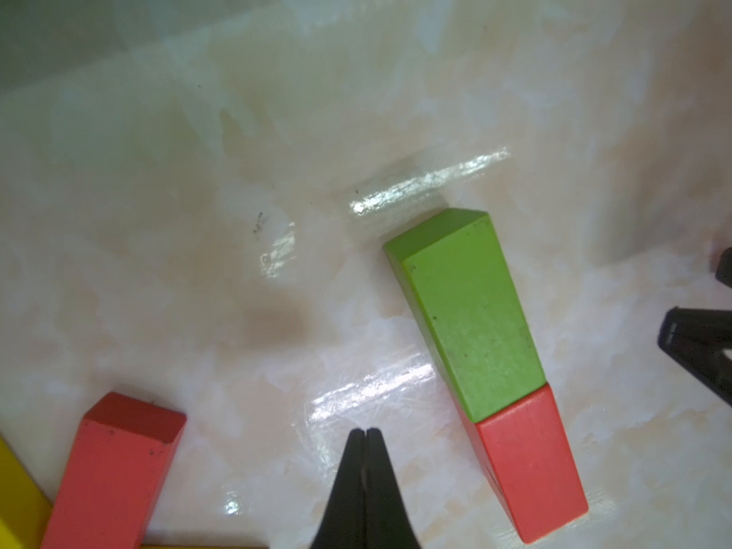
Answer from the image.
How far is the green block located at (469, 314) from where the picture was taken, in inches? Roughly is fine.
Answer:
4 in
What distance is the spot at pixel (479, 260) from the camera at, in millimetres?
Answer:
92 mm
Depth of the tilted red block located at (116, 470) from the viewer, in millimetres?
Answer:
108 mm
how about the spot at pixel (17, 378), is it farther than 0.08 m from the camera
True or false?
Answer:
True
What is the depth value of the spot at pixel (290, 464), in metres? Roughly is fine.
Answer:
0.13 m
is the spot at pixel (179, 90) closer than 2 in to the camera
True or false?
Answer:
False
